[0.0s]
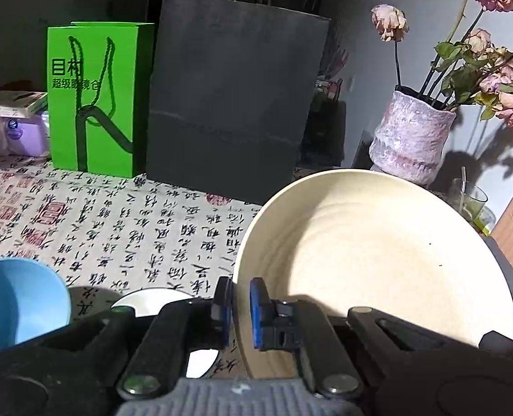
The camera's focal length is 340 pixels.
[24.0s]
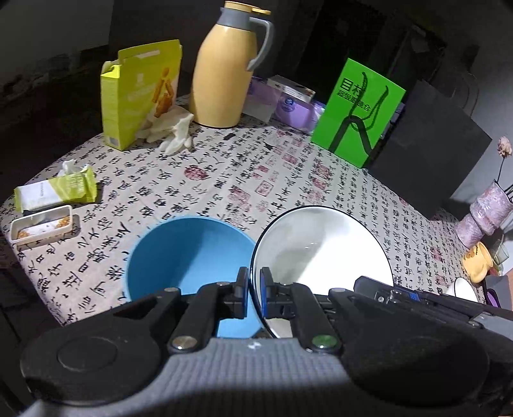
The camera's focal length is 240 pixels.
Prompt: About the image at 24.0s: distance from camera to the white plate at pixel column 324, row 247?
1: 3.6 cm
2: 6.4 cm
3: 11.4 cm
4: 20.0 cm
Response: 4

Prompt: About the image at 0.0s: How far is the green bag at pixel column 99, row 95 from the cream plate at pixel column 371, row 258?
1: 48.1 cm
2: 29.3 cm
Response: 1

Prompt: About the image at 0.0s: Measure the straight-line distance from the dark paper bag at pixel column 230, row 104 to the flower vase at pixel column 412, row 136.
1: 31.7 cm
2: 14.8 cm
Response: 1

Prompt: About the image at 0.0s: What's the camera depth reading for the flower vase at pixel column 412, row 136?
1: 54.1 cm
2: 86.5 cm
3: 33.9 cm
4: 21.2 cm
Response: 1

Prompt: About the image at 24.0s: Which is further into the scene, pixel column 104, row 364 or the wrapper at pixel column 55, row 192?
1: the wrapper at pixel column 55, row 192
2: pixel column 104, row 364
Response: 1

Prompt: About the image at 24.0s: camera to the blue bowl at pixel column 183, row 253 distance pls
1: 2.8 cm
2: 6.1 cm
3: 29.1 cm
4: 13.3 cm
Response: 3

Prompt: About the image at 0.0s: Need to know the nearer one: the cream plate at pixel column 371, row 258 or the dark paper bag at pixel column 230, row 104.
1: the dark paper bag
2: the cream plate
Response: 2

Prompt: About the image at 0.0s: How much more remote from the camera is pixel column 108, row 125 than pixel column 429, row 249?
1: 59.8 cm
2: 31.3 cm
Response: 2

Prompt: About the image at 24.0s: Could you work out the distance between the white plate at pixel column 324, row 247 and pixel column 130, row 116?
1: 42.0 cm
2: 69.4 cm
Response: 1

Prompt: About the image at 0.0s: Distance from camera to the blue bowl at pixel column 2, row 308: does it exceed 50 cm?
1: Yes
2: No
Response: 2

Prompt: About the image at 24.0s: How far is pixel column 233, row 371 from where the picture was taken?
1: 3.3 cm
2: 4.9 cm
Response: 2

